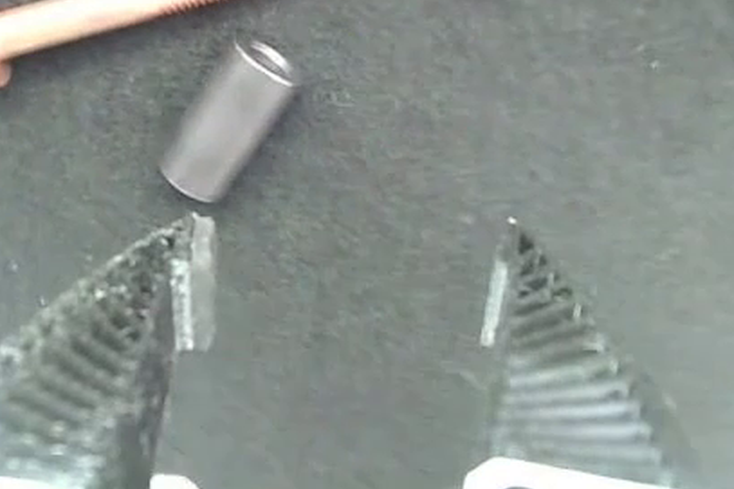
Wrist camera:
Operator: The copper bolt at (109, 9) — depth? I need it in metres. A rough figure will do.
Robot: About 0.17 metres from the camera.
Operator: is the dark sleeve at (229, 121) over 0.04 metres wide
Write 1 for yes and 0 for no.
Robot: 0
Operator: How long does the dark sleeve at (229, 121) measure from end to end? I need it in metres. A rough figure will do.
Robot: 0.04 metres, roughly.
